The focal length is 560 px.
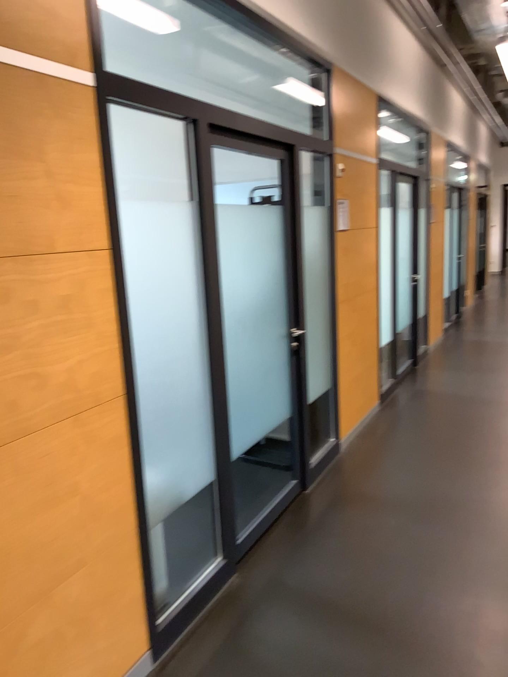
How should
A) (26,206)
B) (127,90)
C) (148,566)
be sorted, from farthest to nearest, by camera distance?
1. (148,566)
2. (127,90)
3. (26,206)

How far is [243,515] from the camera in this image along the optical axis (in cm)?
313

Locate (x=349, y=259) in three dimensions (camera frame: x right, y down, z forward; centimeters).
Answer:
(74, -55, 431)

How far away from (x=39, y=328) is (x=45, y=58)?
30.4 inches

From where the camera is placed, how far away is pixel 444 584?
2.53 metres

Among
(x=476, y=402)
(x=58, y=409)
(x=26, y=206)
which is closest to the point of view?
(x=26, y=206)

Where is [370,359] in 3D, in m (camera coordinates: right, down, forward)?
(1.01, 0.25, 4.82)

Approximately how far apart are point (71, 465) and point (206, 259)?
1.14 metres

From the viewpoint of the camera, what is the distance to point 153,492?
7.11ft

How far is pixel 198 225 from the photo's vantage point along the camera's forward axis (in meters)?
2.51

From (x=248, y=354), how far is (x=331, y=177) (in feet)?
5.19

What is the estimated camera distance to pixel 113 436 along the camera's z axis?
195cm

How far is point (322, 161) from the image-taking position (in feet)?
12.6

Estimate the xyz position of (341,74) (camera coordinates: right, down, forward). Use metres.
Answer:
(0.63, -1.82, 3.98)

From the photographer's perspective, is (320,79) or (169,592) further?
(320,79)

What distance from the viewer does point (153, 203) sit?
217 centimetres

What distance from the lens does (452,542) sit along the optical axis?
2.86 m

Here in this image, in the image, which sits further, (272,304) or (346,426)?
(346,426)

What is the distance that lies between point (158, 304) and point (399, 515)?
190 cm

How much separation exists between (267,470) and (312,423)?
17.5 inches

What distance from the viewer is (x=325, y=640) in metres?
2.22

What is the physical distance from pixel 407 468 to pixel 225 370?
1.72 metres
